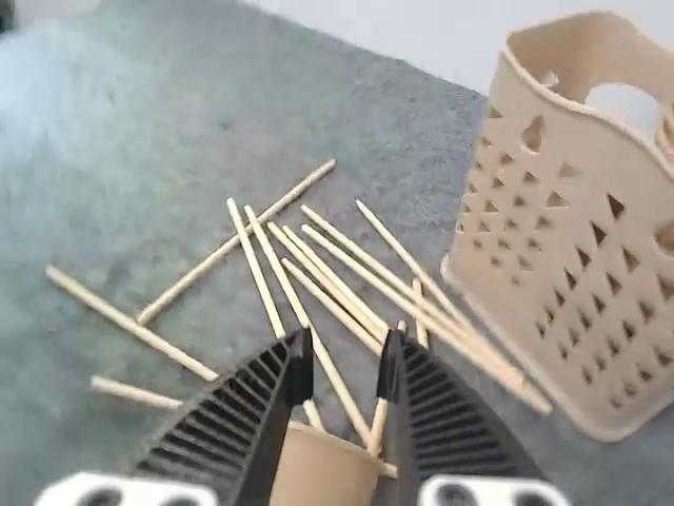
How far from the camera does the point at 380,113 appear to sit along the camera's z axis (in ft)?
1.383

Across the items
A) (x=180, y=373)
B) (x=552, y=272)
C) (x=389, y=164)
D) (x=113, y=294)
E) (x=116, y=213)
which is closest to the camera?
(x=552, y=272)

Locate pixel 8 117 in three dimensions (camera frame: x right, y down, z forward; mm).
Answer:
(-284, -114, 398)

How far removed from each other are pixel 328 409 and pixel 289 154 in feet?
0.689

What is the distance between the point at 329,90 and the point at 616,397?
34.1 cm

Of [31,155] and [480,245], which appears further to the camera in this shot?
[31,155]

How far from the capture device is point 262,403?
98mm

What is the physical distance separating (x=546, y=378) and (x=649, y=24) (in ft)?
0.969

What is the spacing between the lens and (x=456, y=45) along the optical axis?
477 millimetres

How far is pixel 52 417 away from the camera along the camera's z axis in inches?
9.77

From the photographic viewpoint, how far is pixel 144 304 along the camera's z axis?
29.0 centimetres

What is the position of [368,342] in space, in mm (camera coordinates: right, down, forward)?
(12, 52, 278)

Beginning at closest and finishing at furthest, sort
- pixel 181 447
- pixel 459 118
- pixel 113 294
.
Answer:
pixel 181 447 → pixel 113 294 → pixel 459 118

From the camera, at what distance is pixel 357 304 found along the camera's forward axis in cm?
29.2

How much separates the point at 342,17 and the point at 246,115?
8.35 inches

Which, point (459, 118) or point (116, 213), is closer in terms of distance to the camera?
point (116, 213)

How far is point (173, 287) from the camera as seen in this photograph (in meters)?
0.298

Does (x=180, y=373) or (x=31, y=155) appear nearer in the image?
(x=180, y=373)

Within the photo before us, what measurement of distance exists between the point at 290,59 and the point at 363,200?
209 millimetres

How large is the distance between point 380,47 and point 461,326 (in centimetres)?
37.2

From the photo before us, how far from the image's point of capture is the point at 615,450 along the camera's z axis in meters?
0.245

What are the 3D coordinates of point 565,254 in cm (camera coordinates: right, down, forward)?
(9.9, 0.0, 21.8)

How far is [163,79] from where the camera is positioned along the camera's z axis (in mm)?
442
